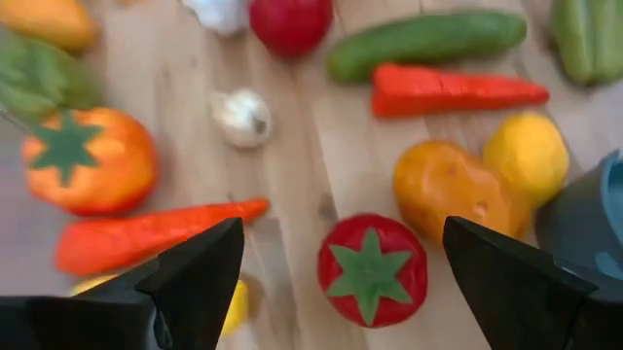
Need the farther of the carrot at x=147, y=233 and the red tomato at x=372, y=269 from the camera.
The carrot
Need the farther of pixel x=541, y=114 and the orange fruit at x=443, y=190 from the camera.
Pixel x=541, y=114
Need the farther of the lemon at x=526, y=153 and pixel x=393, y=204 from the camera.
Pixel x=393, y=204
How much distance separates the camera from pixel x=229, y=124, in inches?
9.1 in
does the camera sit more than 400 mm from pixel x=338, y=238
No
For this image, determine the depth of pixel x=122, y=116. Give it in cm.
22.2 cm
